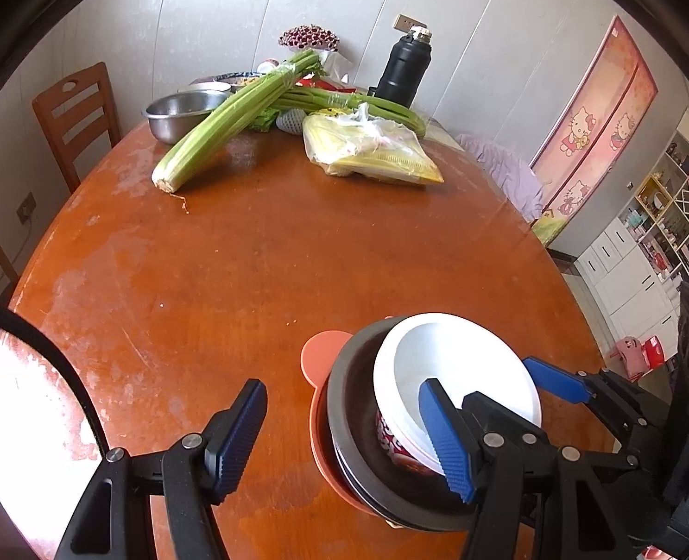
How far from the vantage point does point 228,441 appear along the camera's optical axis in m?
0.071

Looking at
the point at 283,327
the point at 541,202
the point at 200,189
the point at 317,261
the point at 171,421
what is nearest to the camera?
the point at 171,421

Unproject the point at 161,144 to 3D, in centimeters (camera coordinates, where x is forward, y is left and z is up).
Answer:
(36.4, 30.0, 23.4)

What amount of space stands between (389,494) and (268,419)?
0.104 m

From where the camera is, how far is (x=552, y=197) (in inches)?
62.01

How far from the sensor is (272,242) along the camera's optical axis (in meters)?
0.278

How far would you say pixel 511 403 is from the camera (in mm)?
142

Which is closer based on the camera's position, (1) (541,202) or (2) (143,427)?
(2) (143,427)

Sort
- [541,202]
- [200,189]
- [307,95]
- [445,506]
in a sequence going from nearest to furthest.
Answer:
[445,506] → [200,189] → [307,95] → [541,202]

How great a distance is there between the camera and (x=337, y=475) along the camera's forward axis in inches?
5.04

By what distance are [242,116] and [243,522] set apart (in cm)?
43.5

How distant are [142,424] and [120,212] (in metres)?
0.245

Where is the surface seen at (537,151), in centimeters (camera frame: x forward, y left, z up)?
(127.2, -112.4, 79.6)

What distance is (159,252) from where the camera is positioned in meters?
0.233

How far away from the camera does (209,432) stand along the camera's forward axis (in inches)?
2.96

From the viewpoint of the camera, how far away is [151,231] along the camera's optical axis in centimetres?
24.6

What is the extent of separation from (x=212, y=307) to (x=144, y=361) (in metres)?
0.073

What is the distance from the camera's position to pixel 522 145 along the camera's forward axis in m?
1.239

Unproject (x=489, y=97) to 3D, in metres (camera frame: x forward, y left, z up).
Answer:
(1.009, -0.668, 0.883)

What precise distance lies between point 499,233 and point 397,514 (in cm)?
47.4

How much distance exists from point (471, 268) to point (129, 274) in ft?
1.283

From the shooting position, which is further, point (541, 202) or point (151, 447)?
point (541, 202)

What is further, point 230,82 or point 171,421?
point 230,82
